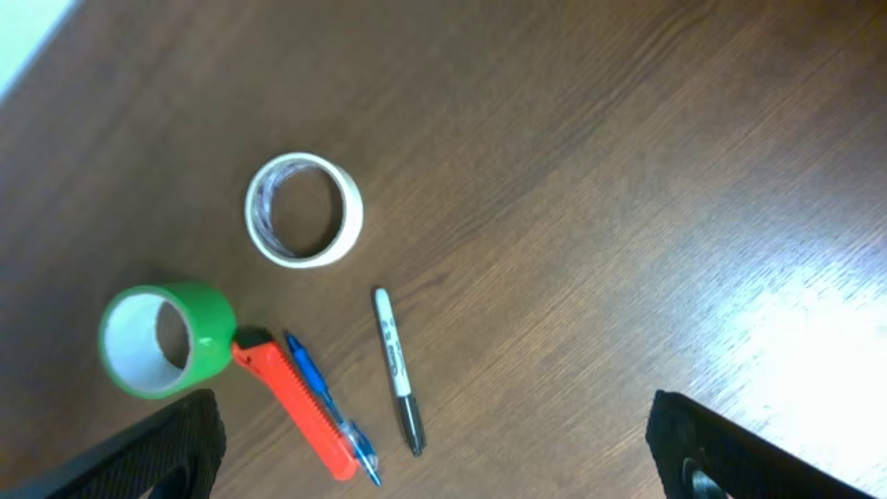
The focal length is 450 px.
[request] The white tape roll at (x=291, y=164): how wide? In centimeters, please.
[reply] Roughly 9.4 cm.
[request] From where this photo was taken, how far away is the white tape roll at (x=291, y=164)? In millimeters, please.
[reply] Around 365 mm.
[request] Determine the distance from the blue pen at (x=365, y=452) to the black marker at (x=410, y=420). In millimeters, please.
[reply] Around 50 mm, point to point.
